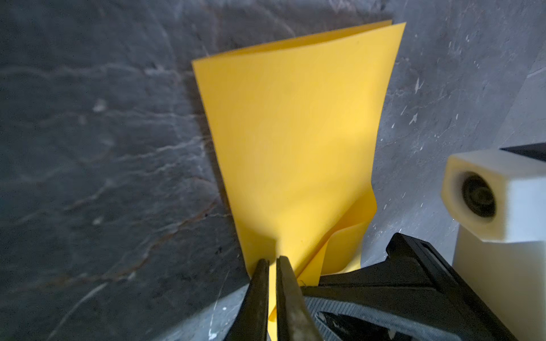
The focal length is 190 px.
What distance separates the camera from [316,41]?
2.65 inches

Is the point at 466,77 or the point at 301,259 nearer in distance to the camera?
the point at 301,259

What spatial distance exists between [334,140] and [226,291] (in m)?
0.082

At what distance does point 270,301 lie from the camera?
10.7 cm

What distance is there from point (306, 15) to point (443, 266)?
0.153m

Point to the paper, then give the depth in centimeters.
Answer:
(289, 132), 7.4 centimeters

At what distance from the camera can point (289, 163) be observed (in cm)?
7.9

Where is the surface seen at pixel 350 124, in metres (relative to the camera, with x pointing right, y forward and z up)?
(0.039, 0.095, 0.017)

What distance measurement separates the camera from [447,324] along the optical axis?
0.087 m

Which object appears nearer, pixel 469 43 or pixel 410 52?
pixel 410 52

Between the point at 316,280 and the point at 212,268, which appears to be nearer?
the point at 212,268

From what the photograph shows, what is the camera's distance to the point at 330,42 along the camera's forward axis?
0.071 meters

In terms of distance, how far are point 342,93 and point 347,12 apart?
0.028m

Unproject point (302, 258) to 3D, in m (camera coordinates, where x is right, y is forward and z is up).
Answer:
(0.018, 0.111, -0.052)

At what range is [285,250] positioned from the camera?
0.099 meters

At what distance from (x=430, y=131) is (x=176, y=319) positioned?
21.9 cm

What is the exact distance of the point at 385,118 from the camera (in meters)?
0.116

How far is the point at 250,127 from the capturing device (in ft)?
0.210
